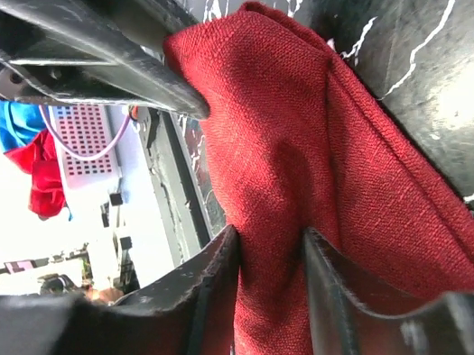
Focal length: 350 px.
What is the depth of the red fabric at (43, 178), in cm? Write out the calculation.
Physical size ≈ 14.6 cm
Opposite edges: (28, 144), (59, 213)
Apparent size = √((59 − 28)² + (213 − 144)²) = 76 px
Depth = focal length × physical size / apparent size = 350 × 14.6 / 76 = 67.2 cm
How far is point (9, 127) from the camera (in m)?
0.655
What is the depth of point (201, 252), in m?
0.108
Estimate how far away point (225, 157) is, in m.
0.132
